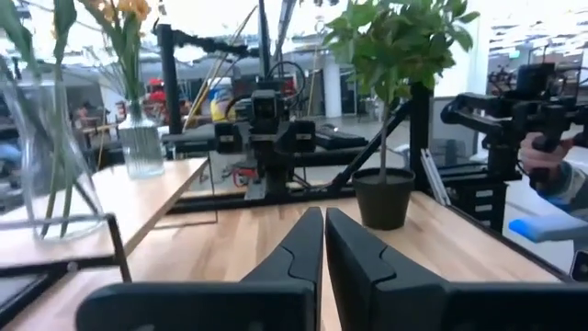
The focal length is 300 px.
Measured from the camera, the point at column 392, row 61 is 57.8 cm away.
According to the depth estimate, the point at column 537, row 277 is 44.5 cm from the camera.
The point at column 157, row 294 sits 3.5 cm from the camera.
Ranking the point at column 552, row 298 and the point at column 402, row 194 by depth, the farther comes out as the point at column 402, row 194.
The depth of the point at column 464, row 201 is 83.1 cm.
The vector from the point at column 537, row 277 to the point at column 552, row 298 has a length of 54.9 cm.
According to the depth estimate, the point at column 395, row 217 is 65.1 cm from the camera.
